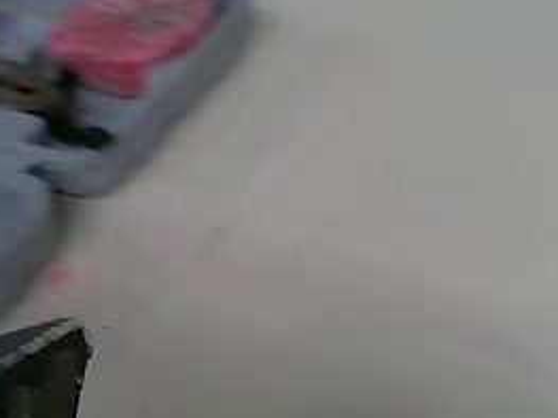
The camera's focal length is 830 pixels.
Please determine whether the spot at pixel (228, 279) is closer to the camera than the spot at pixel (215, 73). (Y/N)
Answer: Y.
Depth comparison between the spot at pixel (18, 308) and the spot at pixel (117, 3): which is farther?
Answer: The spot at pixel (117, 3).
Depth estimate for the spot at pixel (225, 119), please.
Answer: About 30 cm.
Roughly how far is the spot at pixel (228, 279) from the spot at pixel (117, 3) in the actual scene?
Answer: About 14 cm.
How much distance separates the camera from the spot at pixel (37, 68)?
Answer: About 31 cm.
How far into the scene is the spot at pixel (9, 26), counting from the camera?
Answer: About 33 cm.
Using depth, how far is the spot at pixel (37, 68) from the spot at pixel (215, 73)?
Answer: About 6 cm.
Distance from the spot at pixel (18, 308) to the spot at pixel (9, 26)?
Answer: About 14 cm.
